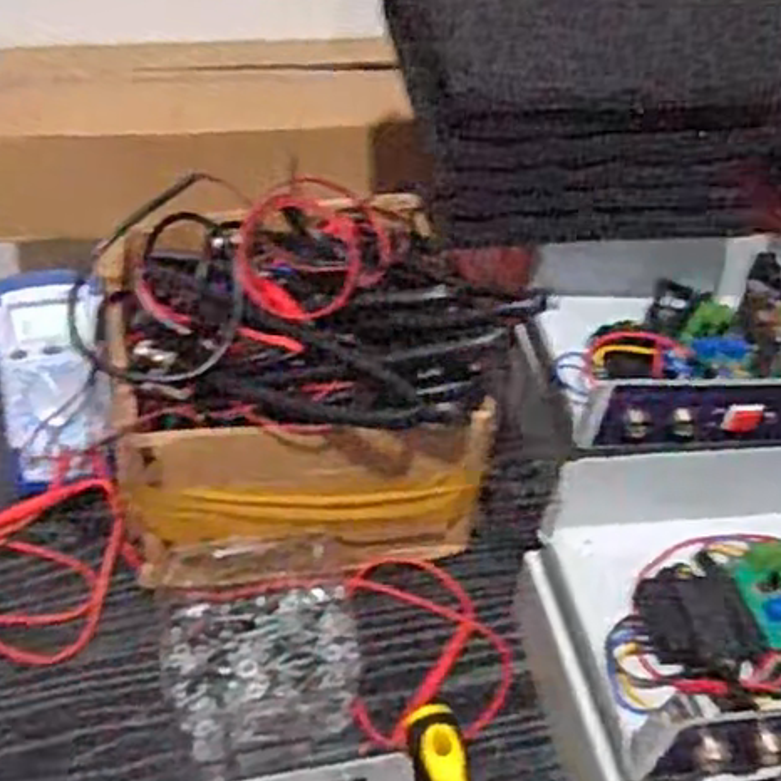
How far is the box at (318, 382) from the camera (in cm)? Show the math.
Edges: (100, 304), (542, 304)
Physical span ≈ 25.8 cm
Span in pixels = 542 - 100 = 442 px
Focal length ≈ 1040 px
Depth = focal length * physical span / span in pixels = 1040 * 25.8 / 442 = 60.7 cm
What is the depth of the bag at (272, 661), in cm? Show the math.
Edges: (263, 566), (263, 772)
Physical span ≈ 11.3 cm
Span in pixels = 772 - 566 = 206 px
Depth = focal length * physical span / span in pixels = 1040 * 11.3 / 206 = 57.0 cm
